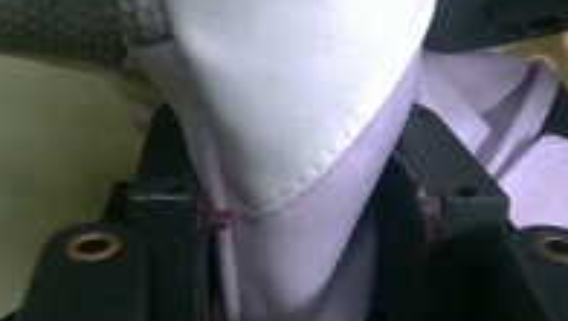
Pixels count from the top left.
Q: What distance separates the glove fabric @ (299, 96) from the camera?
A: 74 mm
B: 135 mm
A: A
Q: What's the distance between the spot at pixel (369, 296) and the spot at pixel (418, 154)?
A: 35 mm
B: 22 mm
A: B
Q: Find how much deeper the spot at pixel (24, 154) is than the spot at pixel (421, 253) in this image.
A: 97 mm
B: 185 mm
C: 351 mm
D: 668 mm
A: A
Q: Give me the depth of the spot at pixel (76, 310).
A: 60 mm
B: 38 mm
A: A
